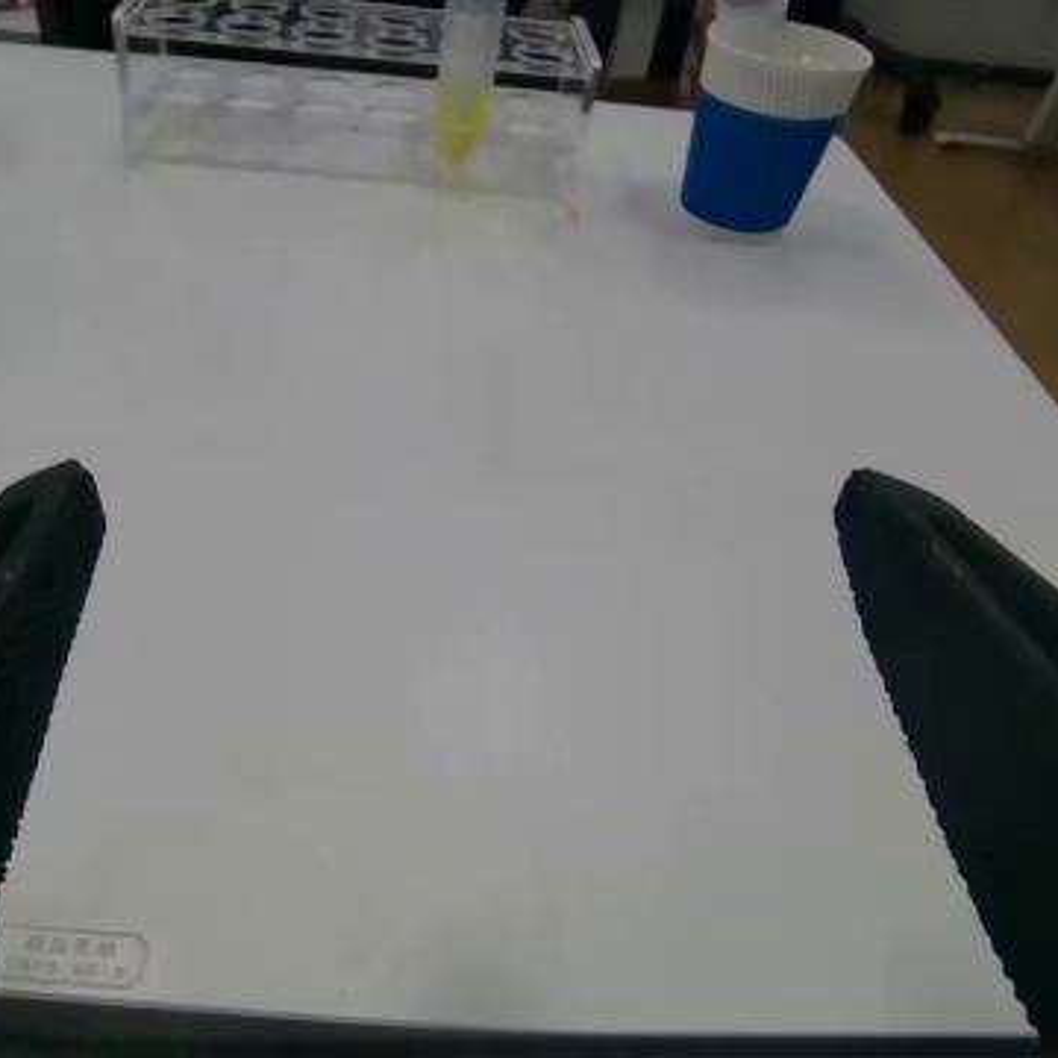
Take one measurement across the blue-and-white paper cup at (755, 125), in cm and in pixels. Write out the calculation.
Actual size ≈ 6.4 cm
Opposite edges: (696, 116), (830, 137)
Size in the image = √((830 - 696)² + (137 - 116)²) = 136 px
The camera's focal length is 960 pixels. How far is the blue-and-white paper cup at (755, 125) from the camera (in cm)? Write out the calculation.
Distance = focal length · actual size / size in the image = 960 · 6.4 / 136 = 45.2 cm
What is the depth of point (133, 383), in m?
0.365
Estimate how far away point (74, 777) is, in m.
0.241
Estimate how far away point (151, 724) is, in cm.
25.4
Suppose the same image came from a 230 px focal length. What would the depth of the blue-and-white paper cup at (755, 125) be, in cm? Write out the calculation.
Distance = focal length · actual size / size in the image = 230 · 6.4 / 136 = 10.8 cm
